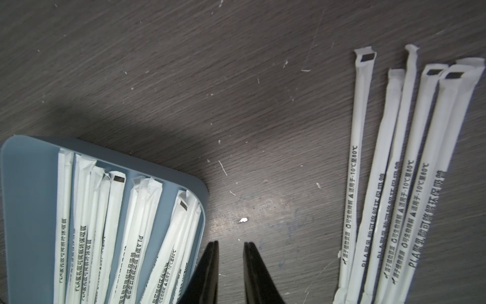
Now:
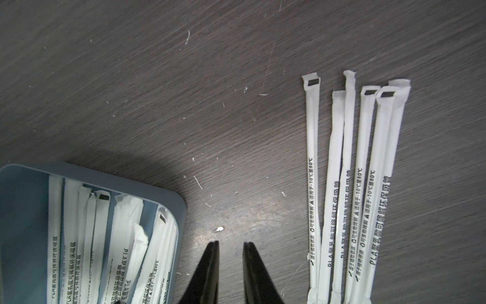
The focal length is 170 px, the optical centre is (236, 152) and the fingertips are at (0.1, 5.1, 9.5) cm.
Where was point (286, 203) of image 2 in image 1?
[321, 195]
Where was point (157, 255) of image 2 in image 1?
[174, 244]
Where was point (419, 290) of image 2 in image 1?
[458, 296]
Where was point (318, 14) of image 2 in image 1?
out of view
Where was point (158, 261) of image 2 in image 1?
[176, 250]
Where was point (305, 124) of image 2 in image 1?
[351, 106]
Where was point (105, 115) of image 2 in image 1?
[123, 88]
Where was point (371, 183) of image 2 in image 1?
[422, 177]
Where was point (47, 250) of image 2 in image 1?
[55, 232]
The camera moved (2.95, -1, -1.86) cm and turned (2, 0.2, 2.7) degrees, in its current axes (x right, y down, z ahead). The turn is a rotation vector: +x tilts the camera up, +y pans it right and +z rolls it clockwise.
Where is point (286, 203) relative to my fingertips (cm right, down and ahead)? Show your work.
Match in image 1: (321, 195)
Lens distortion: small
Corrected for the turn = (321, 195) rotated by (-2, -0.2, -2.7) degrees = (323, 197)
Shift in x = 323 - 286 = 37 px
Pixels from centre = 323 - 236 = 87 px
Depth = (focal length * move right - pixels from centre * move ahead) / shift = (170 * 2.95 - 87 * (-1.86)) / 37 = (501.5 - (-161.82)) / 37 = 663.32 / 37 = 17.9 cm
Right of the camera ≈ 5.3 cm
Down from the camera ≈ 4.9 cm
From the fingertips = (right, down, depth) - fingertips = (5.3, 4.9, 17.9) - (0.1, 5.1, 9.5) = (5.2, -0.2, 8.4) cm
If I closed now, would that point be between the fingertips? no
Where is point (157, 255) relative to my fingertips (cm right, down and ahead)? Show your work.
Match in image 1: (174, 244)
Lens distortion: small
Corrected for the turn = (174, 244) rotated by (-2, -0.2, -2.7) degrees = (177, 255)
Shift in x = 177 - 157 = 20 px
Pixels from centre = 177 - 236 = -59 px
Depth = (focal length * move right - pixels from centre * move ahead) / shift = (170 * 2.95 - (-59) * (-1.86)) / 20 = (501.5 - 109.74) / 20 = 391.76 / 20 = 19.6 cm
Right of the camera ≈ -9.1 cm
Down from the camera ≈ 11.1 cm
From the fingertips = (right, down, depth) - fingertips = (-9.1, 11.1, 19.6) - (0.1, 5.1, 9.5) = (-9.2, 6.0, 10.1) cm
If I closed now, would that point be between the fingertips? no
